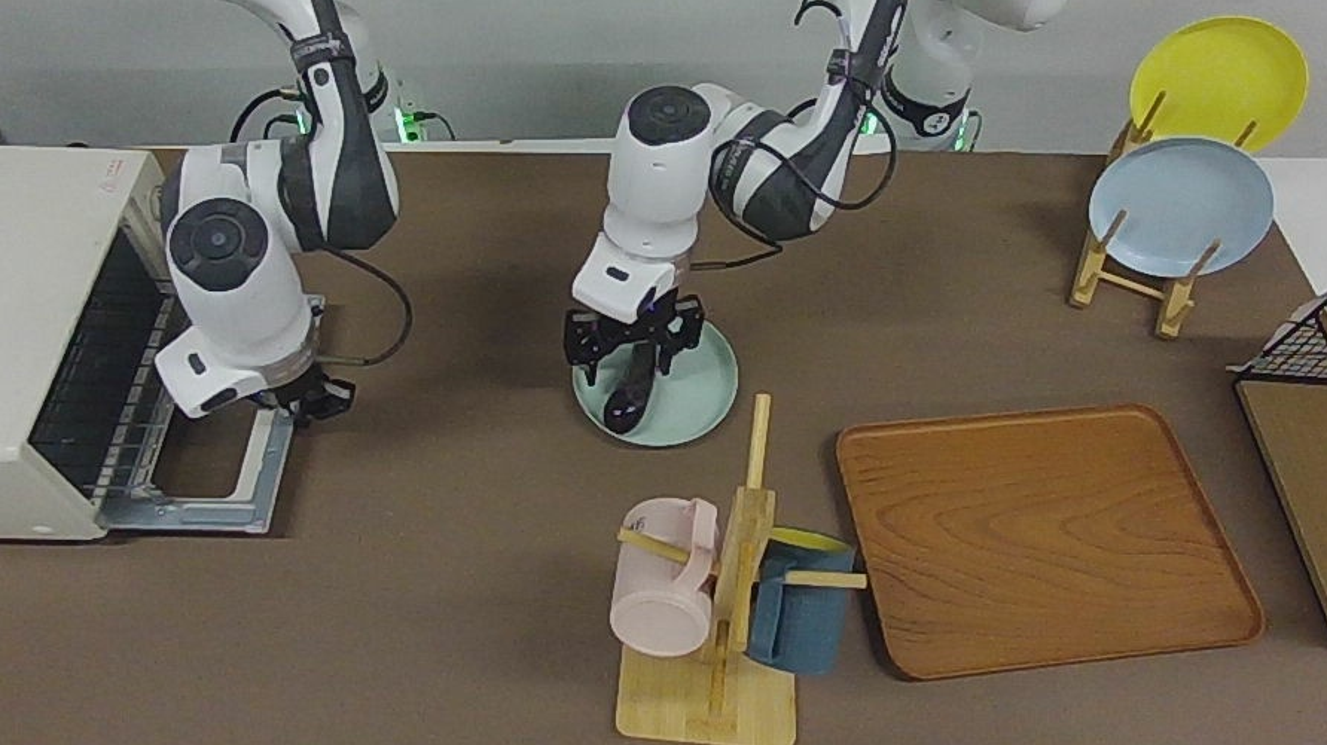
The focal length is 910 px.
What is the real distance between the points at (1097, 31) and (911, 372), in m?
1.213
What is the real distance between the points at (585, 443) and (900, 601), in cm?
35.6
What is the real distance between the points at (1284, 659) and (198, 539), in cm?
105.5
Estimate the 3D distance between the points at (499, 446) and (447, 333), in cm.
16.5
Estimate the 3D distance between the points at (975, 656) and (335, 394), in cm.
65.7
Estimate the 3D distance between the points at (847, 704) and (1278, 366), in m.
0.624
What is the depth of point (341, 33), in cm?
75.2
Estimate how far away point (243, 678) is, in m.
0.840
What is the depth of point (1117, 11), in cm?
182.9
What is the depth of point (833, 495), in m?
0.955
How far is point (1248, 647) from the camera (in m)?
0.870
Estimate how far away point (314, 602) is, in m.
0.881
